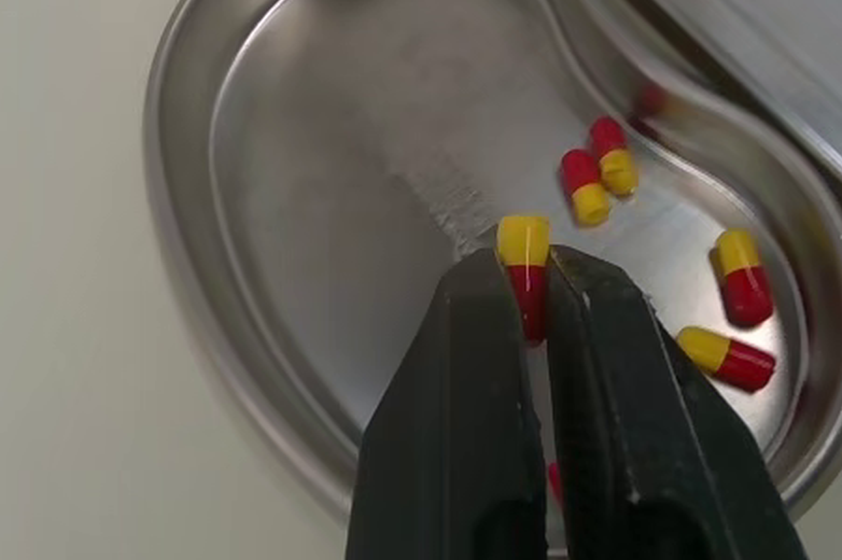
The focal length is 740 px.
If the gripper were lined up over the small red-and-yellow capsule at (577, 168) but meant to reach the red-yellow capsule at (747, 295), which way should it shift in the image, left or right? right
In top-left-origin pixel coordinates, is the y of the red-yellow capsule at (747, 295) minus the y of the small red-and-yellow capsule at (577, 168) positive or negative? positive
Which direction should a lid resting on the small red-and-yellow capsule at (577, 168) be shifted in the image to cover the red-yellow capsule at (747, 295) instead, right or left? right
